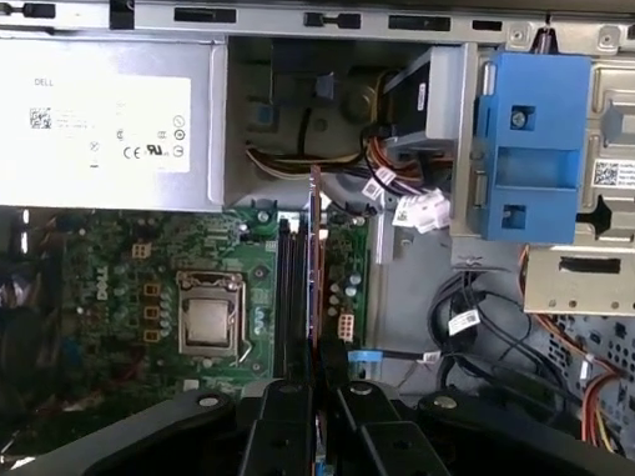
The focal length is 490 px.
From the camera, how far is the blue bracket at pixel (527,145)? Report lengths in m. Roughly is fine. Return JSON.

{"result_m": 0.21}

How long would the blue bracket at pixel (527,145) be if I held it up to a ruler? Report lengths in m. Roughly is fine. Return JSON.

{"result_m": 0.08}

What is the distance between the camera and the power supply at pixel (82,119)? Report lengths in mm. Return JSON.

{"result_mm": 227}

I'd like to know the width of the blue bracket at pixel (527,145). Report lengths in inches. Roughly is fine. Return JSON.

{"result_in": 2}

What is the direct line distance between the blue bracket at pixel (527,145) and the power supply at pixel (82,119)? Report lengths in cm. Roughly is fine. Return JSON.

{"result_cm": 20}

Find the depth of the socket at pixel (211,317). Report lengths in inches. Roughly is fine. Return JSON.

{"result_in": 15}

